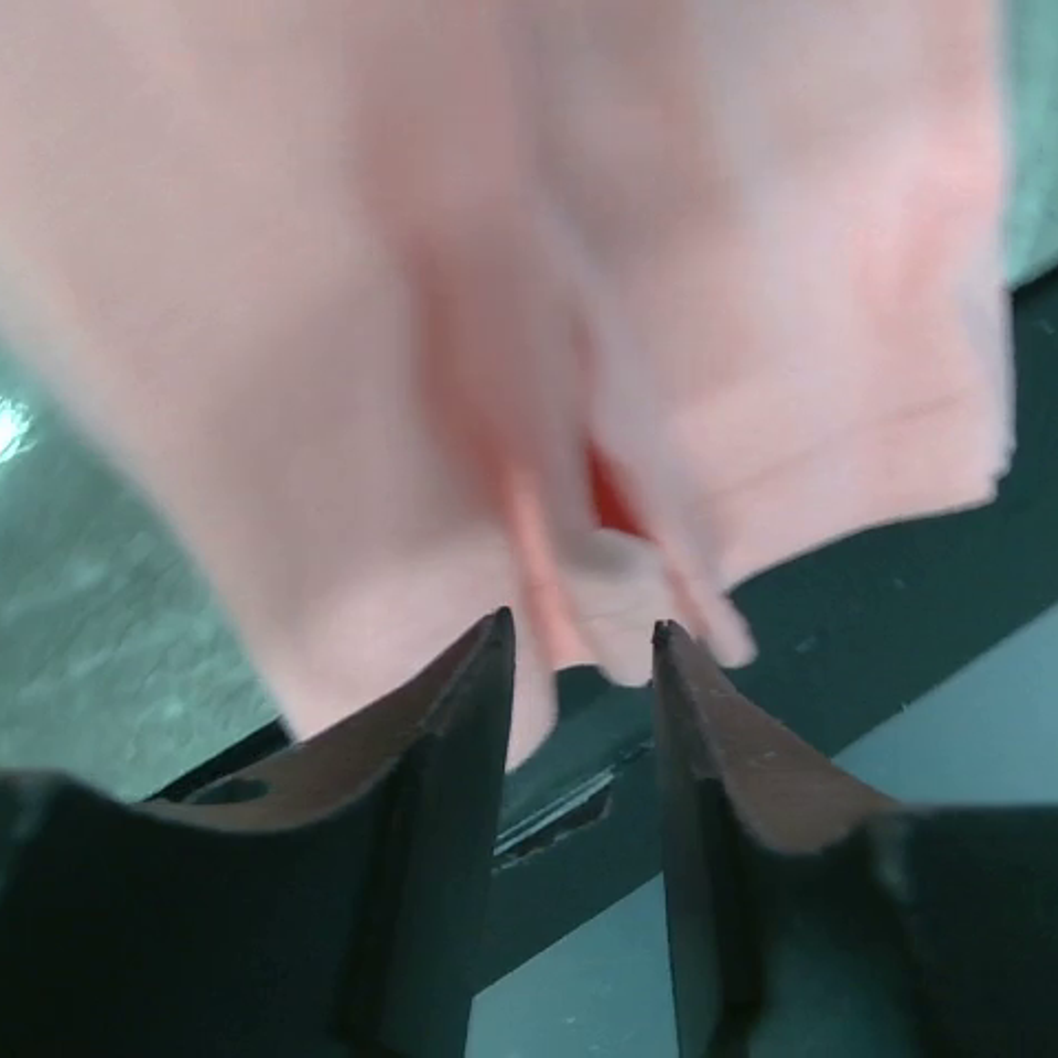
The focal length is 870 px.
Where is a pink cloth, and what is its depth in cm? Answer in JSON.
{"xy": [574, 265], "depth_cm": 17.8}
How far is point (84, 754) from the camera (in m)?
0.187
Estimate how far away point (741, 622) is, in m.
0.239
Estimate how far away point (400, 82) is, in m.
0.151
